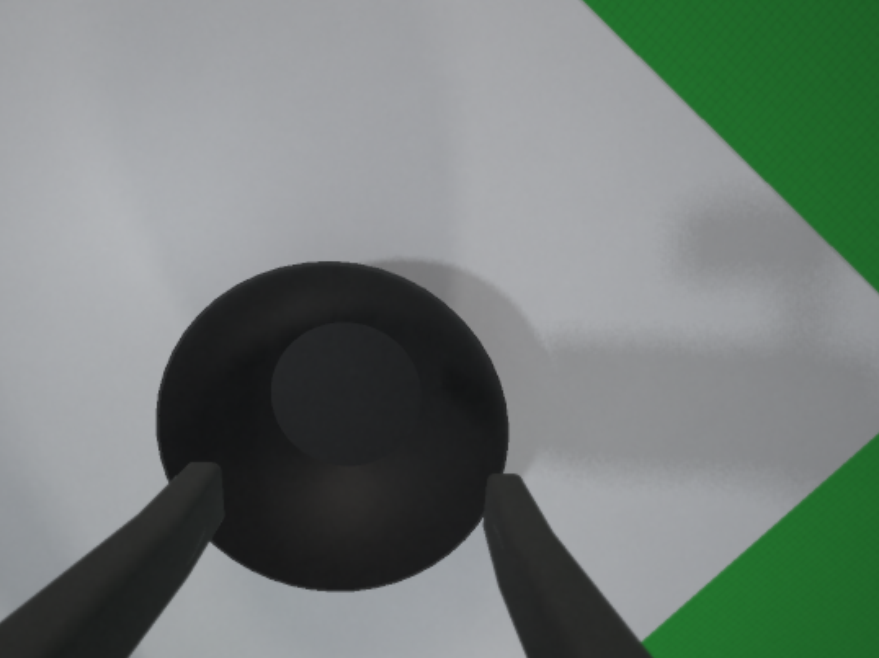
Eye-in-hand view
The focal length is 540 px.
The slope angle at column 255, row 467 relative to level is 51 degrees.
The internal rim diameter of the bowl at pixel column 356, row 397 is 143 mm.
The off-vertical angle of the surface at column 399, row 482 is 43 degrees.
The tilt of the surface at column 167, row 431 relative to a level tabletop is 85 degrees.
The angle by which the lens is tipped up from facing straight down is 11 degrees.
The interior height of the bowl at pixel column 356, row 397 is 61 mm.
